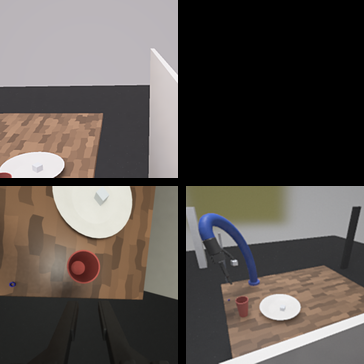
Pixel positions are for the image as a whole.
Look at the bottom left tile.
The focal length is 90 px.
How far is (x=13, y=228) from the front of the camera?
25.1 centimetres

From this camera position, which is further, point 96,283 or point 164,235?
point 164,235

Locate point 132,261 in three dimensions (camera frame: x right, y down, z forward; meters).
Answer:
(0.163, -0.049, 0.346)

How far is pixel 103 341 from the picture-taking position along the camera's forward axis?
3.974 feet

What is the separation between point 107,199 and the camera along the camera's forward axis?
0.306m

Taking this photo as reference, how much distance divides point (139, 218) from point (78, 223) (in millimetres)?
236

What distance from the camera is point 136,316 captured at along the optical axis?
1315 mm

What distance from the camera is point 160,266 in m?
0.590

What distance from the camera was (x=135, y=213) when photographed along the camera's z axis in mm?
338

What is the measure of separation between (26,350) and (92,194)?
4.752 ft

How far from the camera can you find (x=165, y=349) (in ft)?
4.867

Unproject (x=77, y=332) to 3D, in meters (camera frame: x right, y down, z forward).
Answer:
(-0.136, 0.697, 1.122)

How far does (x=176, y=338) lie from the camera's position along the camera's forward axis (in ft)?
5.027

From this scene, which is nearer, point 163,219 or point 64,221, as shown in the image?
point 64,221

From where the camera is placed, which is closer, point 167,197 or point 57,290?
point 57,290

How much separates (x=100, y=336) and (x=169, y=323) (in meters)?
1.155

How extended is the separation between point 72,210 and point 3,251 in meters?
0.226
